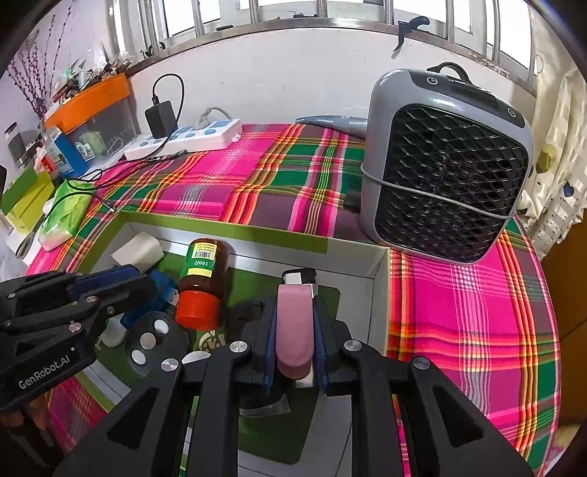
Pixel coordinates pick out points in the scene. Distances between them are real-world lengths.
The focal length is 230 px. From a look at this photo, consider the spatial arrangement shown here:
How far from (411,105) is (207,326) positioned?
0.167m

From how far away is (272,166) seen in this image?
0.854 ft

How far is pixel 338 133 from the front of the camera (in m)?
0.322

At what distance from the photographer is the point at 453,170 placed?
3.79 inches

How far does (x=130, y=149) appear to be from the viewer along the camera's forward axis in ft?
1.108

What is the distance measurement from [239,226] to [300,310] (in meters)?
0.071

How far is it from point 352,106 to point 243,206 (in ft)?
1.236

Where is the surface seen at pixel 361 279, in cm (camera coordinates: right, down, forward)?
(4.7, 2.3, 14.9)

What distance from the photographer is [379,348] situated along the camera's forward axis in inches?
3.79

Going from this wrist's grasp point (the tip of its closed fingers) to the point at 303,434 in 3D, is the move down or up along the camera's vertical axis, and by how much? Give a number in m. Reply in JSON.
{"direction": "down", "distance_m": 0.065}

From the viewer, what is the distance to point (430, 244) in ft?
0.445

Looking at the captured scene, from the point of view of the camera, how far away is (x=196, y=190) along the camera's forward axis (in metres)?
0.227

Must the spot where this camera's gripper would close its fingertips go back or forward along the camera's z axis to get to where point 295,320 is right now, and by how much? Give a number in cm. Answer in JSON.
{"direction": "back", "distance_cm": 2.7}

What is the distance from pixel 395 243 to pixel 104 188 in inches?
17.66

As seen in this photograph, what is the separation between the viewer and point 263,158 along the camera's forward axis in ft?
0.907

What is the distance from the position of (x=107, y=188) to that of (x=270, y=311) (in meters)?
0.393

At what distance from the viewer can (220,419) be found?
45mm

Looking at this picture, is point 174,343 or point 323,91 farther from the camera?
point 323,91

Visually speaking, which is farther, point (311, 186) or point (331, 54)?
point (331, 54)

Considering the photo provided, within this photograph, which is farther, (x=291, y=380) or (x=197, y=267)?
(x=197, y=267)

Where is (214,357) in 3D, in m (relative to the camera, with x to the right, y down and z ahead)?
(-0.028, 0.040, 0.070)

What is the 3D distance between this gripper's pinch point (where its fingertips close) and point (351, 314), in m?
0.038

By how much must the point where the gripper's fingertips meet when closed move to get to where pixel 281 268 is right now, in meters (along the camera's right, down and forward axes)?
(-0.009, -0.021, 0.030)

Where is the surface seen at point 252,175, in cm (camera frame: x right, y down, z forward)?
(-4.7, -8.2, 25.2)

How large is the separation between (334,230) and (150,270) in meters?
0.160

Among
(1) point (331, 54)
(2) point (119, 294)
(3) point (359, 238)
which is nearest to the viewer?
(2) point (119, 294)

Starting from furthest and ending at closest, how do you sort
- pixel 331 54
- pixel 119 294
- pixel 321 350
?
pixel 331 54 → pixel 119 294 → pixel 321 350
